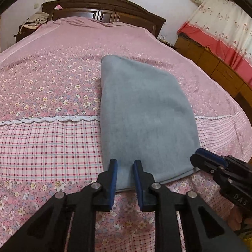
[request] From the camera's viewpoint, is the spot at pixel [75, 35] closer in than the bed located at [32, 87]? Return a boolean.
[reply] False
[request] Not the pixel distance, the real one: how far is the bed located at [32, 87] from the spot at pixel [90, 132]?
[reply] ~155 millimeters
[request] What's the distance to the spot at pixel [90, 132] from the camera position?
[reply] ~147 millimeters
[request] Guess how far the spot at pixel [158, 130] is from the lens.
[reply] ~136 millimeters
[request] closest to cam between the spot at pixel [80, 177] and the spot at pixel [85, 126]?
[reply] The spot at pixel [80, 177]
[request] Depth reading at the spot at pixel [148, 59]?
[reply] ~343 millimeters
